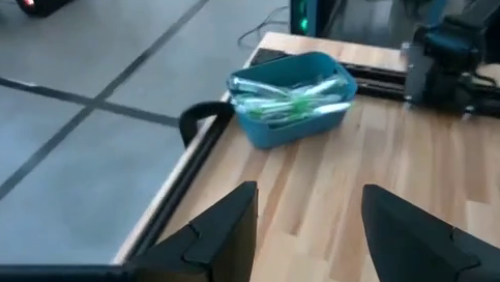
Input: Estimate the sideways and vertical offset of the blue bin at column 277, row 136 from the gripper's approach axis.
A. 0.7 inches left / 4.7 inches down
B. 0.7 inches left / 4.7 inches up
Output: A. 0.7 inches left / 4.7 inches down
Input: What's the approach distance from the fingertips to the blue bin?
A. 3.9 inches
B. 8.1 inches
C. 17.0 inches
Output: C. 17.0 inches
